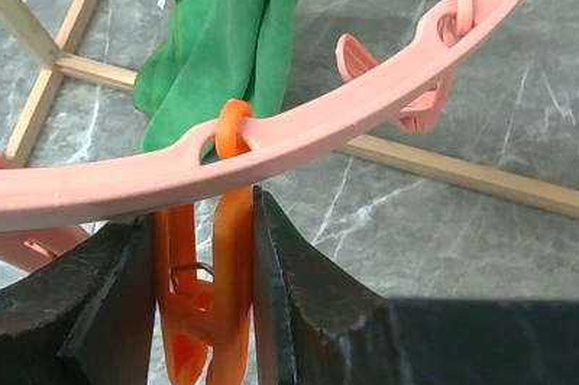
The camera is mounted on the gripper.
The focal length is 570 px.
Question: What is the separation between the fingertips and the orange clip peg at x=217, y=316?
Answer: 0.030 m

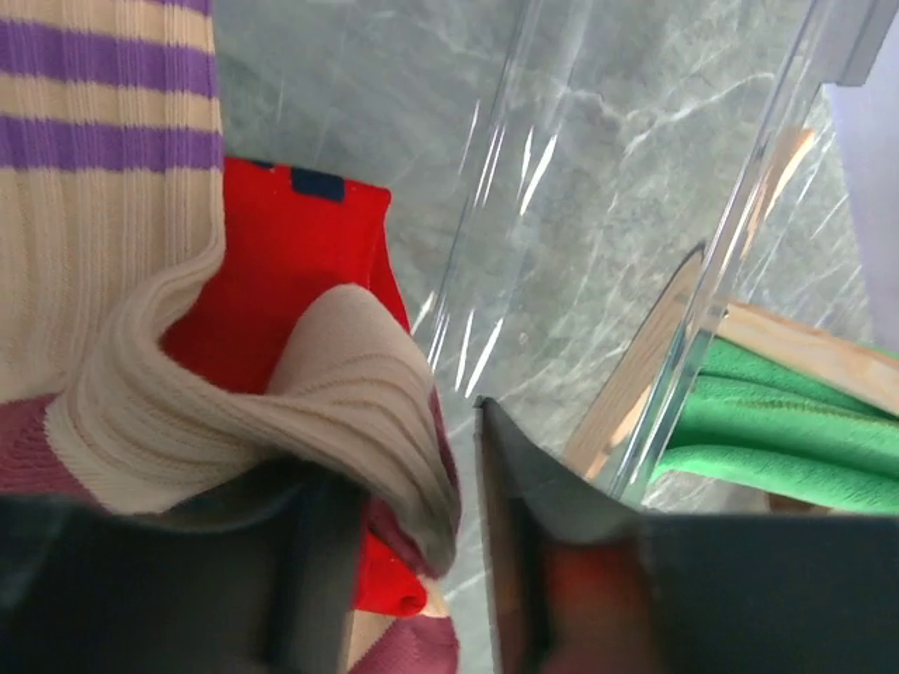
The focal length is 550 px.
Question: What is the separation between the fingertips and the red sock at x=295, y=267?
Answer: 0.059 m

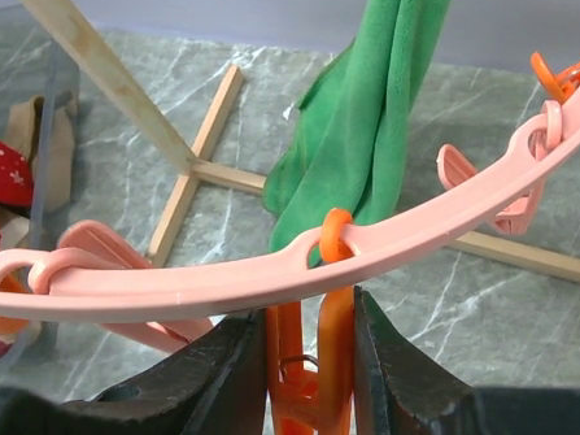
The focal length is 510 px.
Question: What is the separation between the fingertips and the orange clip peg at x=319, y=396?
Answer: 0.029 m

